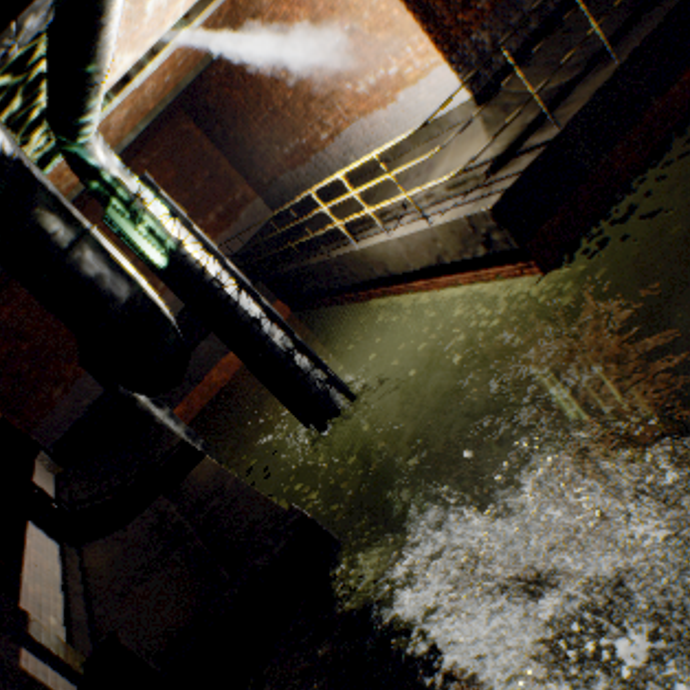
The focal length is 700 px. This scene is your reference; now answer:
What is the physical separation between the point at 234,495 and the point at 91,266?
13.5 ft

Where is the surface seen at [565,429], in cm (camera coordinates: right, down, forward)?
(368, 153, 1250)

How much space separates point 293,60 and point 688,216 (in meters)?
7.88

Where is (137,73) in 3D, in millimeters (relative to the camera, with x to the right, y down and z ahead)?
(-2944, -3695, 10067)

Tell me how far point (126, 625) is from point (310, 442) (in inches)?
513

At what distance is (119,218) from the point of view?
31.7 ft

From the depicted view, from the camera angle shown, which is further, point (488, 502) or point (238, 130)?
point (238, 130)

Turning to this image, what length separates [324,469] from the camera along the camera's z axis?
18.7 m

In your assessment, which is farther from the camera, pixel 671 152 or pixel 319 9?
pixel 319 9

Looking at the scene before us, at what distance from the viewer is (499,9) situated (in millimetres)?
12304

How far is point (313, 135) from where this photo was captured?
641 inches

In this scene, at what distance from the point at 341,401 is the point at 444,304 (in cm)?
263

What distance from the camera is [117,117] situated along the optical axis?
45.1ft

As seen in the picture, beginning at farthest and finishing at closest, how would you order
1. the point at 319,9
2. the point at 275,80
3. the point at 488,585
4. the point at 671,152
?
the point at 275,80 > the point at 319,9 > the point at 488,585 > the point at 671,152

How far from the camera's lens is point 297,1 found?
13.2 metres

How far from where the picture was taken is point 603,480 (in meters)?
11.5

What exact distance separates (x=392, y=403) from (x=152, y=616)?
489 inches

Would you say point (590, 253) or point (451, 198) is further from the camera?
point (451, 198)

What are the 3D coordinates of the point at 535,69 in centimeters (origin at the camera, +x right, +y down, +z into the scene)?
(282, -414, 1209)

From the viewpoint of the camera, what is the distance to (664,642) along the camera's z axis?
892 centimetres

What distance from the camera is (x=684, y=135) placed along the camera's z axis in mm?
10334

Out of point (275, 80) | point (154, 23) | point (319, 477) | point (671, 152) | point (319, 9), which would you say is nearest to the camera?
point (154, 23)

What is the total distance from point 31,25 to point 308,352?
6.30 metres
